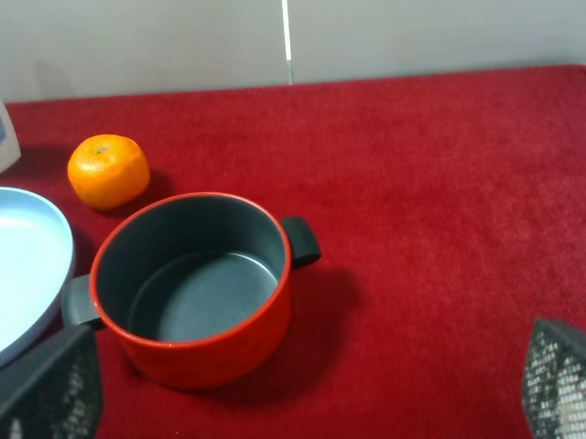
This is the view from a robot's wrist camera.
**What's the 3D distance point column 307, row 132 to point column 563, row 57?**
34.2 centimeters.

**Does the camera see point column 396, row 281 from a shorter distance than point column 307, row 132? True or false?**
True.

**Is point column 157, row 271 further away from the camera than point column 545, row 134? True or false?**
False.

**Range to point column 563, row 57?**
69.2 centimeters.

